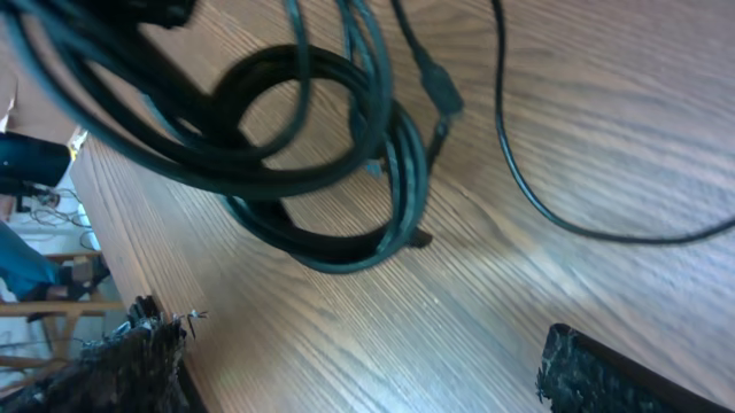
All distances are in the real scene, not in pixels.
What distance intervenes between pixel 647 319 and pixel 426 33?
0.279 metres

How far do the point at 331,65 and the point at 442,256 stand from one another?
0.697 feet

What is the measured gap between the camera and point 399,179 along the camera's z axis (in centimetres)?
13.2

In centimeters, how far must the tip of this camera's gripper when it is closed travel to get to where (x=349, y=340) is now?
25.5

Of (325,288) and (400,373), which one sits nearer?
(400,373)

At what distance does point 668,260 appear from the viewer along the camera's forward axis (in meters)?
0.225

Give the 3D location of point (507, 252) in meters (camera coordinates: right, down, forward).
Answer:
(0.105, 0.036, 0.275)

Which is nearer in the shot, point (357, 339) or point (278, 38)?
point (357, 339)

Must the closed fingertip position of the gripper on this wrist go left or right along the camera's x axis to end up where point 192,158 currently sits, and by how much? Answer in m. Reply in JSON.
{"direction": "left", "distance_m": 0.044}

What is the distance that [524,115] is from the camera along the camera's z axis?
0.283 metres

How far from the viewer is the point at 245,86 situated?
11.7cm

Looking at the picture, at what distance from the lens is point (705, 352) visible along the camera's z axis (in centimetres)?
21.0

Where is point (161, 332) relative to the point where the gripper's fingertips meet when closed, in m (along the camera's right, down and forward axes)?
(-0.047, -0.005, -0.009)

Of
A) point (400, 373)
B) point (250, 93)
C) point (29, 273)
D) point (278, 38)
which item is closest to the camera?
point (250, 93)

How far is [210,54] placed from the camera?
52.8cm

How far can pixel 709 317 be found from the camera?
0.694 ft

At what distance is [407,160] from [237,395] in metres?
0.381

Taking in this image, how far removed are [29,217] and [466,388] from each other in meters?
3.744

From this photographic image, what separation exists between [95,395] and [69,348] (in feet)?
7.939

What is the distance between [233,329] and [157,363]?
1.188ft

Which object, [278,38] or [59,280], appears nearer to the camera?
[278,38]

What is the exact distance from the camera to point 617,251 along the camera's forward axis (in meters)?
0.239

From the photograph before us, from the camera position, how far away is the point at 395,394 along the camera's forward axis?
0.304 m

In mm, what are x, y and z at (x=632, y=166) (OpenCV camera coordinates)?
(175, -25, 242)

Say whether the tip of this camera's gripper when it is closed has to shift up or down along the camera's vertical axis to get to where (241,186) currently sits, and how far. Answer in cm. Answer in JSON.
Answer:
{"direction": "up", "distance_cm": 4.0}

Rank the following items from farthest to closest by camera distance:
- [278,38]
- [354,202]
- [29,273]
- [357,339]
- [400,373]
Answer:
[29,273] → [278,38] → [354,202] → [357,339] → [400,373]

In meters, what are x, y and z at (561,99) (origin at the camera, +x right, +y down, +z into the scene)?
(0.143, -0.077, 0.270)
